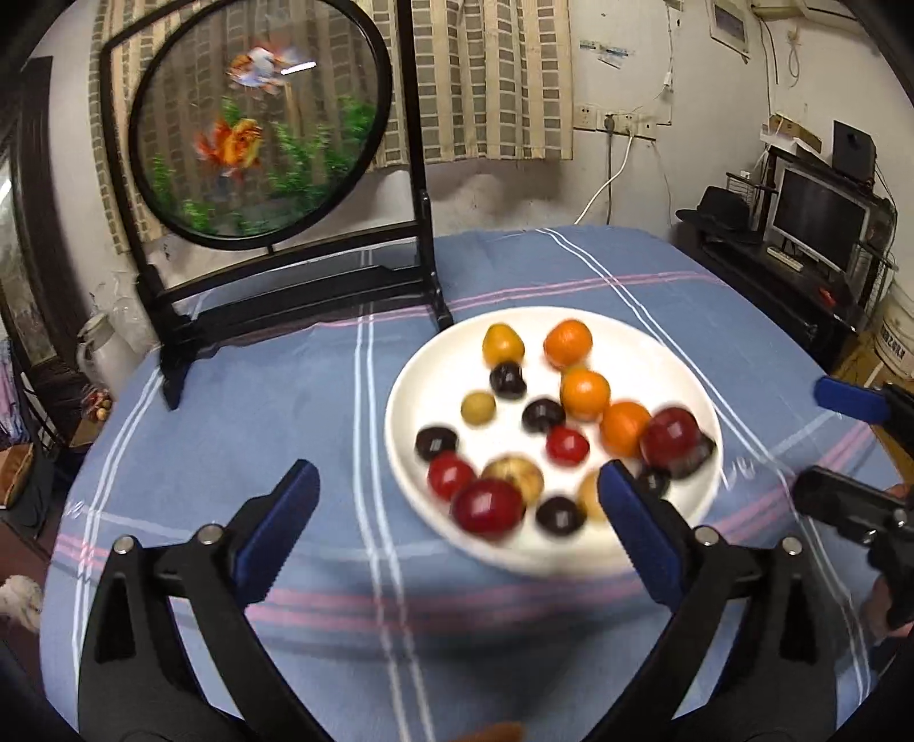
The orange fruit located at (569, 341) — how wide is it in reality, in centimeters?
roughly 4.6cm
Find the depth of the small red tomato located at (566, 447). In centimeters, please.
roughly 22.0cm
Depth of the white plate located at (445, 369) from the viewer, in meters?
roughly 0.301m
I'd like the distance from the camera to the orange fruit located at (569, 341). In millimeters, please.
roughly 286mm
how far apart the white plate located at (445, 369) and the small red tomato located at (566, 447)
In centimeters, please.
roughly 12.6cm
